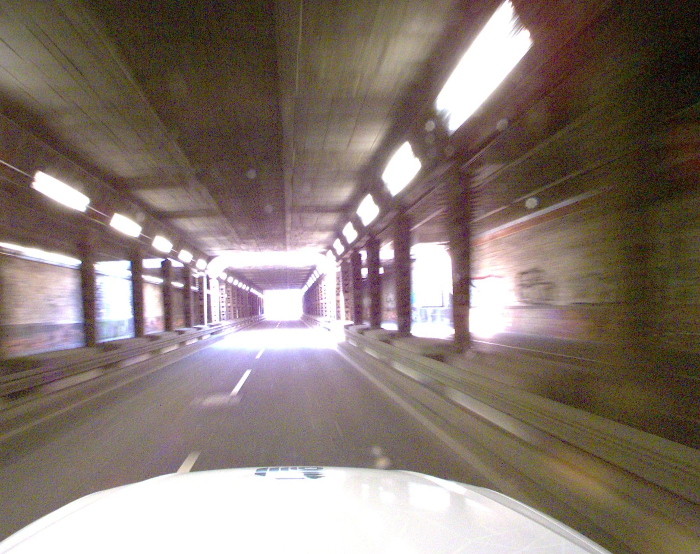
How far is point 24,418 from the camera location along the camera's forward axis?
17.7 ft

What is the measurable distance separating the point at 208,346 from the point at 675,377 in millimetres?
18449

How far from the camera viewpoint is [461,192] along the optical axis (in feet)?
23.6

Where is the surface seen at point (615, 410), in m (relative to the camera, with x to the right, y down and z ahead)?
(2.13, 1.09, 3.77)

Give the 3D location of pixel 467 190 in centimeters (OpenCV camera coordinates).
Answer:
(180, -135, 726)

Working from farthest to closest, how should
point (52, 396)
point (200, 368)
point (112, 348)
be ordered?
point (200, 368) → point (112, 348) → point (52, 396)

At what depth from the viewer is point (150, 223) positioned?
13.4 metres

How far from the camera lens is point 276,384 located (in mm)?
8413

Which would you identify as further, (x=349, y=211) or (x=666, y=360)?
(x=349, y=211)

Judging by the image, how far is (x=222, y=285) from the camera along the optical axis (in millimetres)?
30650

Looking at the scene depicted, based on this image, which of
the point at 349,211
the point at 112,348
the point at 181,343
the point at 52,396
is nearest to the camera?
the point at 52,396

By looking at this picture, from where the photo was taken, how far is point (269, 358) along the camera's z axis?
13.0 metres

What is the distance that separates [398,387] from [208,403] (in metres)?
3.34

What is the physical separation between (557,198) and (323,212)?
728cm

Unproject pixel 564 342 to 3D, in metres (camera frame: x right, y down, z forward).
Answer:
(6.02, 1.91, 13.13)

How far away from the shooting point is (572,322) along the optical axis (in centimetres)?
1430

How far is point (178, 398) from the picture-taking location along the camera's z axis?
7.12m

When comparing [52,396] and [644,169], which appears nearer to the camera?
[644,169]

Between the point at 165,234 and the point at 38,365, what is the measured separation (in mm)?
9142

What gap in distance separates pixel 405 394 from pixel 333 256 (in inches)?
600

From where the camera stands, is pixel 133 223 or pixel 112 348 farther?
pixel 133 223

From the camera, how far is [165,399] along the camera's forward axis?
275 inches

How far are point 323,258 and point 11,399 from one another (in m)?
23.2
